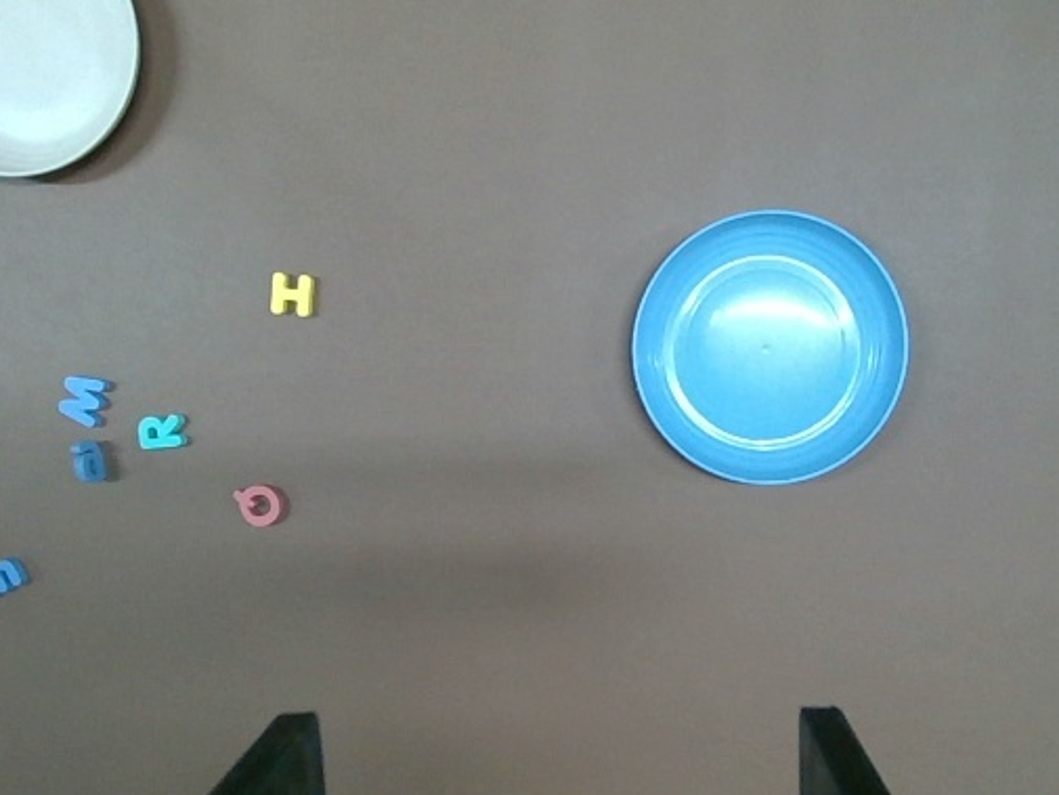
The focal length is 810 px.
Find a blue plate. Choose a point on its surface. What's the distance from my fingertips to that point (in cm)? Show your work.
Where the fingertips would meet: at (563, 720), depth ≈ 16.4 cm
Blue plate: at (768, 338), depth ≈ 60.2 cm
Forward = object depth − fingertip depth = 60.2 − 16.4 = 43.8 cm
Right of the fingertips ≈ 12.3 cm
Down from the fingertips ≈ -12.4 cm
Distance = √(forward² + right² + down²) = √(43.8² + 12.3² + (-12.4)²) = 47.2 cm
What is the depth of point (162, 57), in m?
0.61
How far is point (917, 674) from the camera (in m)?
0.62
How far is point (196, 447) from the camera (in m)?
0.64
